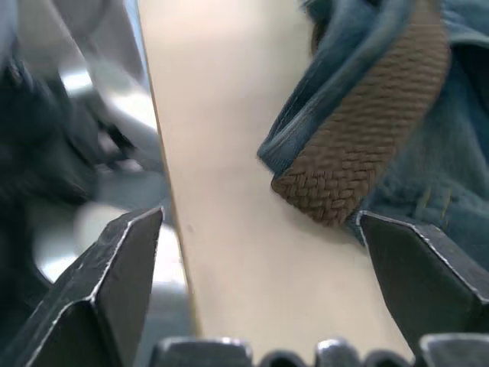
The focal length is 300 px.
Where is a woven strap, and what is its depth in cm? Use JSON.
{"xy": [331, 175], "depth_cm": 13.5}
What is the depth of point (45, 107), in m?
0.29
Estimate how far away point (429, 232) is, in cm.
7.4
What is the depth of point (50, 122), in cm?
29.3
